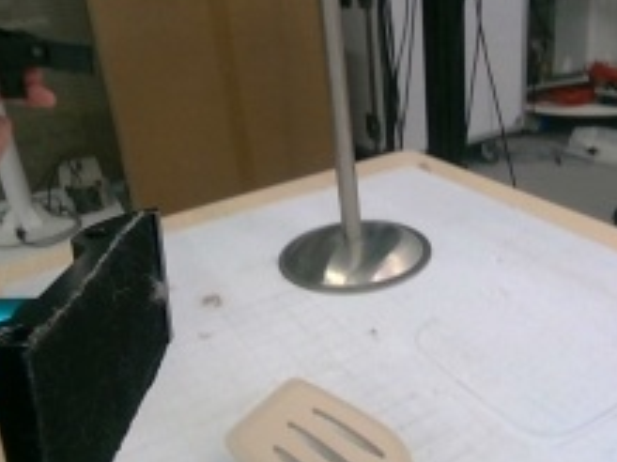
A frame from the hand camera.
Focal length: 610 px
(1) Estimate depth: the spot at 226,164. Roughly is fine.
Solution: 2116 mm
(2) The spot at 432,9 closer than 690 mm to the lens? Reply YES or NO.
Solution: NO
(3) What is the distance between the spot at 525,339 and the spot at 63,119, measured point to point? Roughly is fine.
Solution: 2455 mm
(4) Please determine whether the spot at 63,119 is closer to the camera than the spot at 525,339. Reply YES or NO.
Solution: NO
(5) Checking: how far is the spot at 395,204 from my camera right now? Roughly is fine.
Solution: 704 mm
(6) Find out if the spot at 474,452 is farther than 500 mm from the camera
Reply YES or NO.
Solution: NO
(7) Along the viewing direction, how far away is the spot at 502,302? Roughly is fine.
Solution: 492 mm
